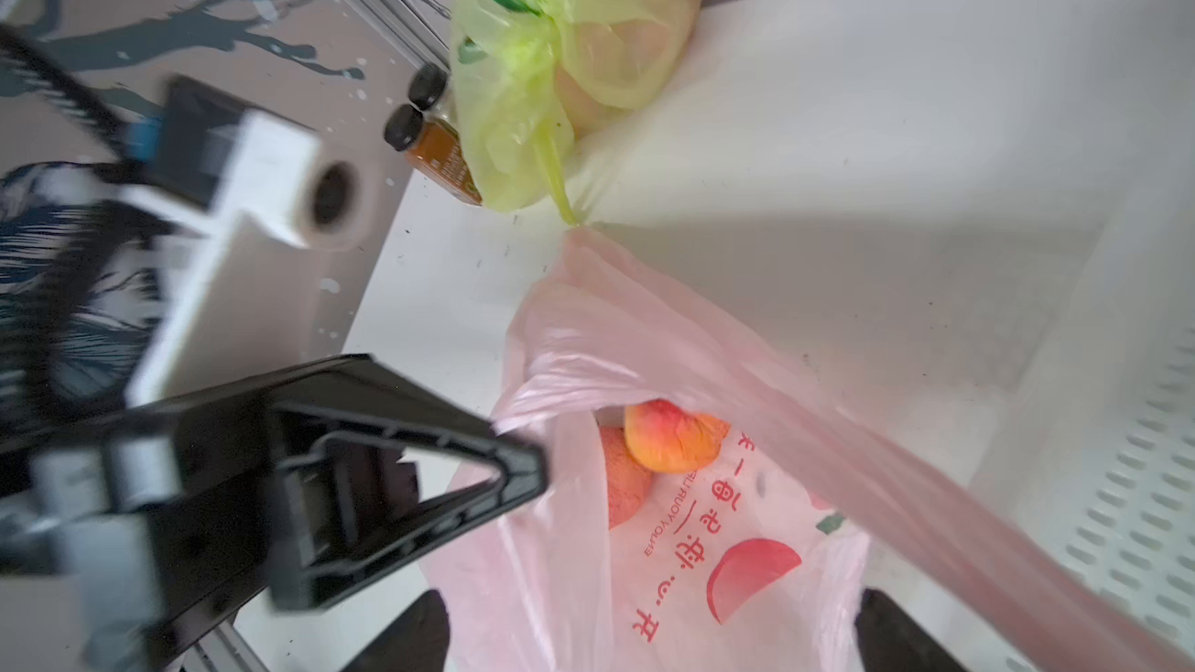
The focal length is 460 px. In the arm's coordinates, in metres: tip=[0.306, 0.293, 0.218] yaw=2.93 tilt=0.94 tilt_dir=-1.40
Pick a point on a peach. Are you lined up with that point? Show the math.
Peach: pixel (676, 440)
Where the gripper would land if lowered vertically: (809, 576)
Error right in the picture ≈ -0.064 m
Error up in the picture ≈ 0.069 m
Picture right, in the arm's axes = (cos(yaw), sin(yaw)) = (cos(2.93), sin(2.93)) = (-0.978, 0.210)
Picture up, in the arm's axes = (-sin(yaw), cos(yaw)) = (-0.210, -0.978)
Move = error right × picture right + error up × picture up = -0.064 × (-0.978, 0.210) + 0.069 × (-0.210, -0.978) = (0.048, -0.081) m
Goal = tip + move = (0.306, 0.293) + (0.048, -0.081) = (0.354, 0.212) m
Length of the move = √(0.048² + (-0.081)²) = 0.094 m
Lined up (within 0.02 m)? 0.094 ≥ 0.02, so no
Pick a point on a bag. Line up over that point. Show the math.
Bag: pixel (572, 24)
Where the gripper would land if lowered vertically: (809, 576)
Error right in the picture ≈ -0.088 m
Error up in the picture ≈ 0.302 m
Picture right, in the arm's axes = (cos(yaw), sin(yaw)) = (cos(2.93), sin(2.93)) = (-0.978, 0.210)
Picture up, in the arm's axes = (-sin(yaw), cos(yaw)) = (-0.210, -0.978)
Move = error right × picture right + error up × picture up = -0.088 × (-0.978, 0.210) + 0.302 × (-0.210, -0.978) = (0.023, -0.314) m
Goal = tip + move = (0.306, 0.293) + (0.023, -0.314) = (0.329, -0.021) m
Length of the move = √(0.023² + (-0.314)²) = 0.315 m
Already lined up (within 0.02 m)? 0.315 ≥ 0.02, so no
